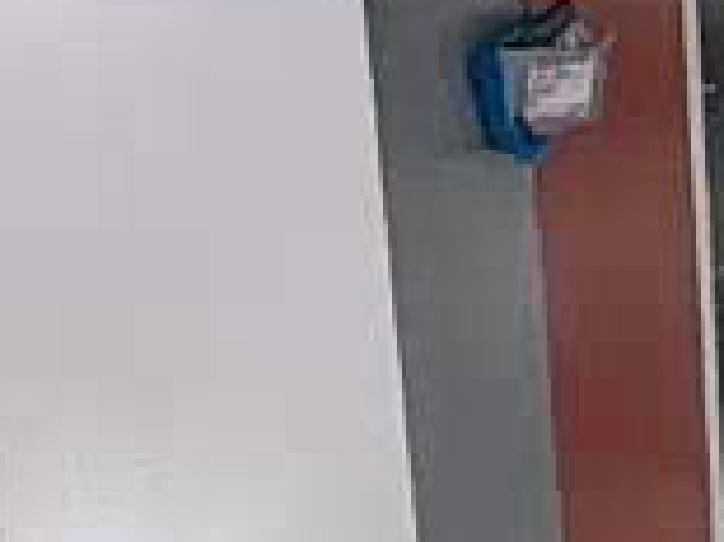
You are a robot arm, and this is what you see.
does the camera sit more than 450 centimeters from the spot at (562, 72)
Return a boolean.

false

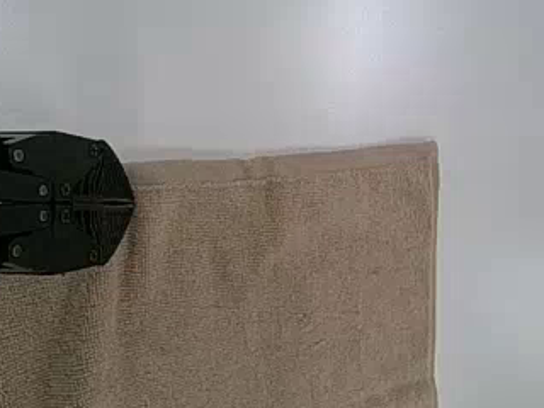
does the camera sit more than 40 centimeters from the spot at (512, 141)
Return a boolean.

false

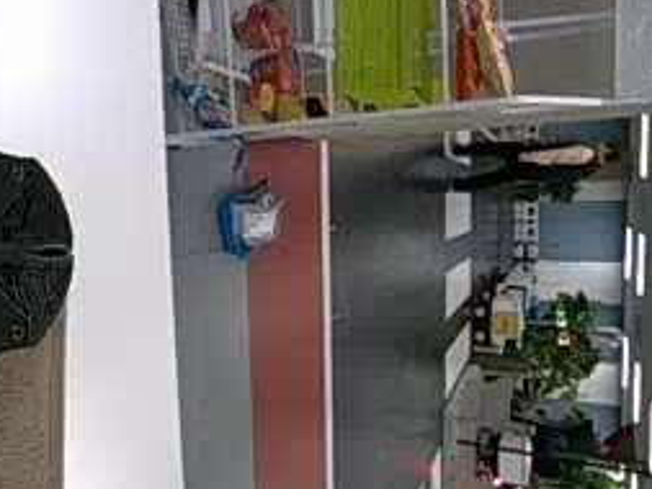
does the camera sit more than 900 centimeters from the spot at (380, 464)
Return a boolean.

false

